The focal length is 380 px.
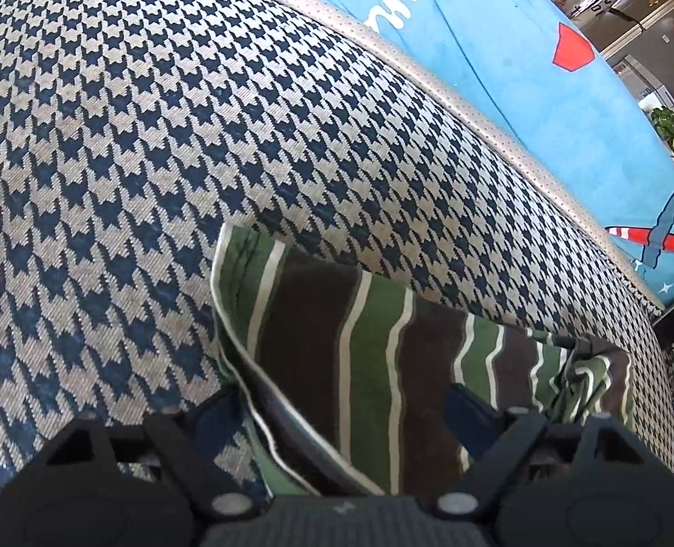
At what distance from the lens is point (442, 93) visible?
355 mm

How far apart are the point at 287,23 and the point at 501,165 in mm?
260

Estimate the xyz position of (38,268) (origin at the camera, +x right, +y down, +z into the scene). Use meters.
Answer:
(-0.138, -0.005, 0.137)

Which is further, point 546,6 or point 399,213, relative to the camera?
point 546,6

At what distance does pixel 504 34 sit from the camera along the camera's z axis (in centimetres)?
32.4

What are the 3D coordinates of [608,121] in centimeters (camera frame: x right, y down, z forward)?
(33.1, -19.5, 35.6)

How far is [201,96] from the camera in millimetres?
219

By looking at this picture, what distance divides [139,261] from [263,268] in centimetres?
6.1

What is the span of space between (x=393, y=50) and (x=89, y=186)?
1.017 feet

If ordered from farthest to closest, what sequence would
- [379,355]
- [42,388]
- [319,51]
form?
[319,51], [379,355], [42,388]

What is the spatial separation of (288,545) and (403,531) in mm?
19

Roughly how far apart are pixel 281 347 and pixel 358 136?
171 mm

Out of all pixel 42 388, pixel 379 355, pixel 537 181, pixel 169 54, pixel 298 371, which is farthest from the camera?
pixel 537 181

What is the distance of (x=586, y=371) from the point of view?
0.742 ft

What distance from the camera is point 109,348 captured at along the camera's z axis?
0.14 metres

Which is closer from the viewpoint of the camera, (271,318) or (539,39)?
(271,318)

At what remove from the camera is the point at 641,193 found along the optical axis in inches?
15.72

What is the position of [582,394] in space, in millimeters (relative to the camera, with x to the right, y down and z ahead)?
(174, 82, 219)

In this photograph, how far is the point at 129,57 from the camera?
8.03 inches

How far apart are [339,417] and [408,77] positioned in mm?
329

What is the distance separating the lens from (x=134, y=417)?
13.4 cm

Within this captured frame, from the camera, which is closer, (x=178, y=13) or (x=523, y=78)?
(x=178, y=13)

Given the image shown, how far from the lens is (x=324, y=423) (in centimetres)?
16.6
